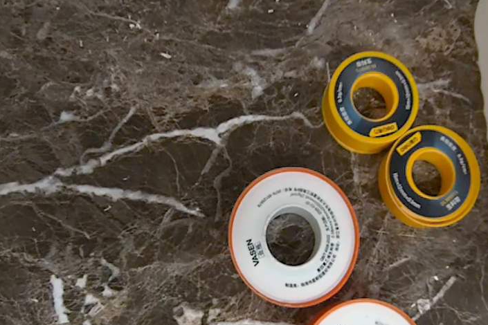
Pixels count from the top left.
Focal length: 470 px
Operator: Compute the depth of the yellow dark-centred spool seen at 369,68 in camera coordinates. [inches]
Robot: ~11.1 in
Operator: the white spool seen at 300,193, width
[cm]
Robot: ~7.1 cm
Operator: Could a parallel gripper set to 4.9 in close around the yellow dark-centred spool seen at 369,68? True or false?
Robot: true
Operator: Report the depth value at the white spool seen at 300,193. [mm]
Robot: ~260 mm
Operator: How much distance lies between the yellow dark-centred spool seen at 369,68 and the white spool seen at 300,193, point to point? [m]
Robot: ~0.085 m
